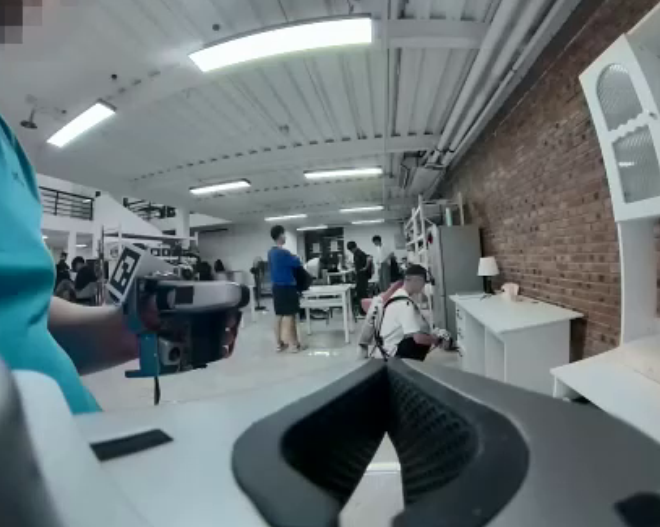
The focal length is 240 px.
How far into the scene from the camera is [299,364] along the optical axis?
2976 mm

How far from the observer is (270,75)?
1954mm

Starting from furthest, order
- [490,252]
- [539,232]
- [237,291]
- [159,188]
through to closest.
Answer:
[159,188], [490,252], [539,232], [237,291]

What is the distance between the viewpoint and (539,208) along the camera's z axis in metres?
1.389

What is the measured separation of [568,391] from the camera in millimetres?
574

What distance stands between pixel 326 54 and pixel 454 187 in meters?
2.712

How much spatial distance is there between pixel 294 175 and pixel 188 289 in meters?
4.130

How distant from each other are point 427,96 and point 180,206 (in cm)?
497.4

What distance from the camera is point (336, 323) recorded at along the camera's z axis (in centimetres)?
449.1

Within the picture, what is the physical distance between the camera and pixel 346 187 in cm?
435.3

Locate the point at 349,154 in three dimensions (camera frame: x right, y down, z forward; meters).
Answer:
(0.238, -1.548, 3.330)

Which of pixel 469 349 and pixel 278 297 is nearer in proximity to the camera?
pixel 469 349

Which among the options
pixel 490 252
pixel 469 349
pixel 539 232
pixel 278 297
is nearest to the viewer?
pixel 539 232

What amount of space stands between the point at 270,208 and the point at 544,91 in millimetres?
4477

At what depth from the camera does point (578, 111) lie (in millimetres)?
803

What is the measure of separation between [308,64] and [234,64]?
2.479 feet

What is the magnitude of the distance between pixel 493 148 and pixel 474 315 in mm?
1735

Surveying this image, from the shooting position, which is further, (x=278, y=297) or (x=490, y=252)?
(x=278, y=297)

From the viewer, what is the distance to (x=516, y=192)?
1683 millimetres

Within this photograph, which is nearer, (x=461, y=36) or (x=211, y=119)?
(x=461, y=36)

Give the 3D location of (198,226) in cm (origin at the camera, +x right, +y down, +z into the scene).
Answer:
(-283.3, -75.7, 516.4)

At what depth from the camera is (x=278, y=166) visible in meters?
3.619

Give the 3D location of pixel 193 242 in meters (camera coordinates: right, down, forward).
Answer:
(-2.859, -0.406, 5.043)
